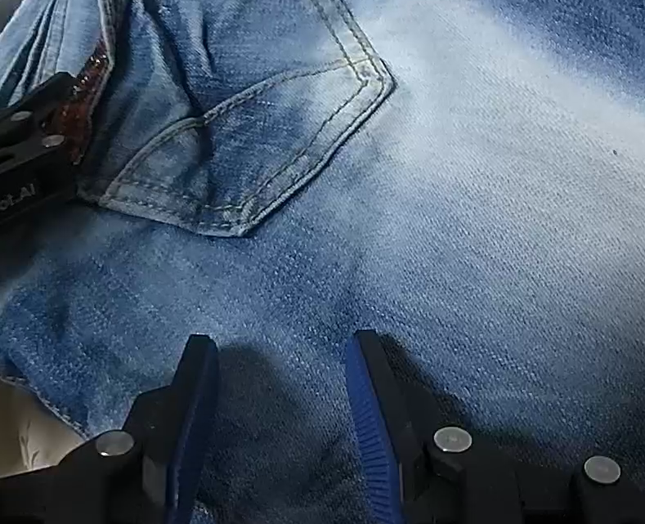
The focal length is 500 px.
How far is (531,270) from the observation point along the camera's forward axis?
11.2 cm

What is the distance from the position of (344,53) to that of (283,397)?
0.102 metres

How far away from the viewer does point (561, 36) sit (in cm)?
12.3

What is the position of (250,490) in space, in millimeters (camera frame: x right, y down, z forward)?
(-16, 56, 113)

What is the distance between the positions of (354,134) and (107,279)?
8.4 centimetres

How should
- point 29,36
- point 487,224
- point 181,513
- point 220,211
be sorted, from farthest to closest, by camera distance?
point 29,36 → point 220,211 → point 487,224 → point 181,513

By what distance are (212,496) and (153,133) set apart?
0.350 ft

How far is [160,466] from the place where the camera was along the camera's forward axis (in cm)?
7.5

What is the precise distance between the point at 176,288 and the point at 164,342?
0.052 feet

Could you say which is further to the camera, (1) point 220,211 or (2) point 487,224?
(1) point 220,211

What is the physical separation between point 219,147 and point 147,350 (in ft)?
0.211

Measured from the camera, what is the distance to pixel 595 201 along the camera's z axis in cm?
11.0

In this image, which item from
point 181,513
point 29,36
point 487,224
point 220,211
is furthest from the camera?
point 29,36

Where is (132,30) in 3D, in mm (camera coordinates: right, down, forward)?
(-68, -82, 157)

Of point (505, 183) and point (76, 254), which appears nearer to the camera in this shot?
point (505, 183)

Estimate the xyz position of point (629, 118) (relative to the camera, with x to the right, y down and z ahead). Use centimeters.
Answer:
(8.3, -3.6, 11.2)

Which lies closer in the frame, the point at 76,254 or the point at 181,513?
the point at 181,513

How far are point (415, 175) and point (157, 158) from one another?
7.7 cm

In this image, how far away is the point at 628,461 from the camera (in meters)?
0.090

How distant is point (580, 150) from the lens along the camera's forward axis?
114mm

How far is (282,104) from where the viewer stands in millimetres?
146

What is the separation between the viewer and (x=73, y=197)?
13.8 centimetres

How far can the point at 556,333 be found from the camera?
0.105 m
